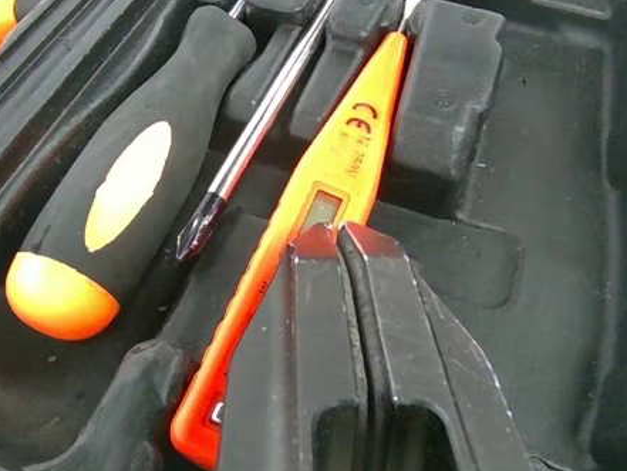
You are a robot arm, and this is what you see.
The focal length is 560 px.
* **camera-to-orange tester at (306, 234) distance:** 0.096 metres.
* **farther of the surface at (448, 64) and the surface at (33, 283):** The surface at (448, 64).
* **camera-to-surface at (403, 268) distance:** 0.076 metres.
